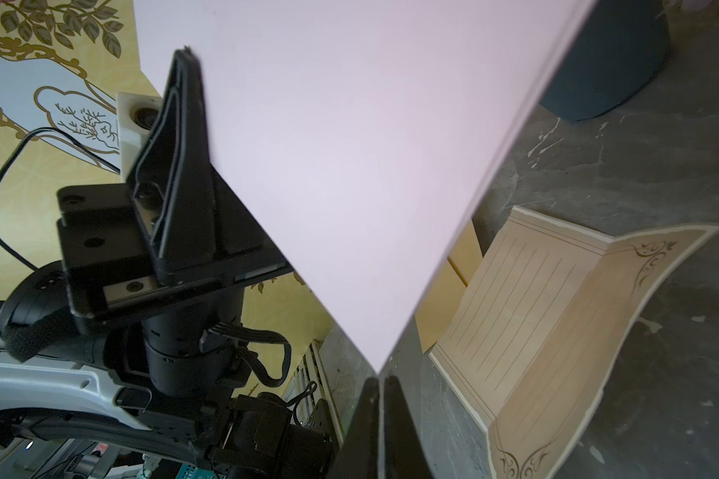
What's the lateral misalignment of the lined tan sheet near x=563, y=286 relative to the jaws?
It comes to 16 cm to the right.
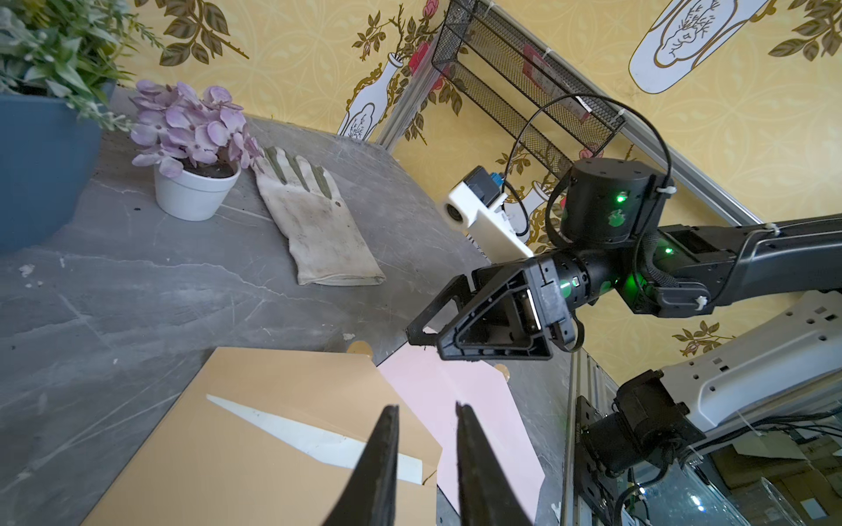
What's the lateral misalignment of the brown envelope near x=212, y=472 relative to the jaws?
It comes to 13 cm to the left.
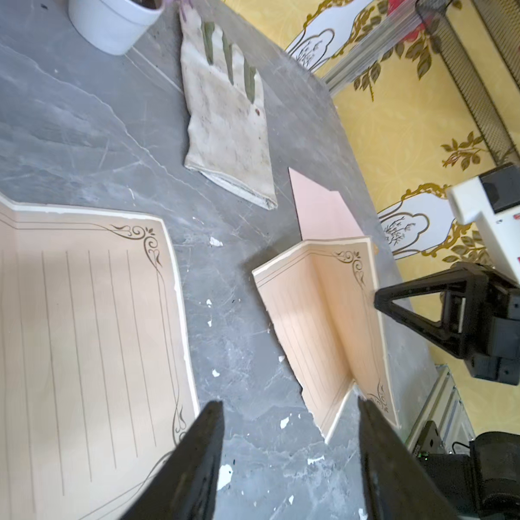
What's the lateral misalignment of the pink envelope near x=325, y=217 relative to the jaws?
It comes to 6 cm to the right.
